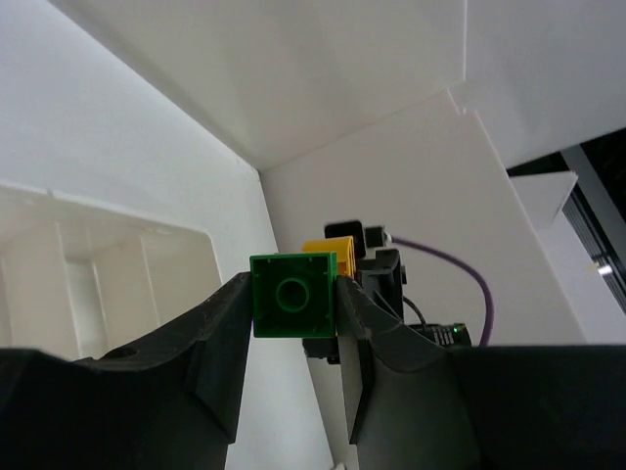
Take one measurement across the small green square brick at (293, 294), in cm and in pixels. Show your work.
True size: about 3.0 cm
Edge pixels: (293, 254), (293, 336)
Apparent size = 336 - 254 = 82 px
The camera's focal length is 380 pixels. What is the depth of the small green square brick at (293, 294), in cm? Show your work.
Depth = focal length * true size / apparent size = 380 * 3.0 / 82 = 13.9 cm
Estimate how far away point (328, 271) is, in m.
0.141
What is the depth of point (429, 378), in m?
0.043
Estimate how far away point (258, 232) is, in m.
0.832
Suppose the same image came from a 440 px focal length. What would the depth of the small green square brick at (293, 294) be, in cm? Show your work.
Depth = focal length * true size / apparent size = 440 * 3.0 / 82 = 16.1 cm
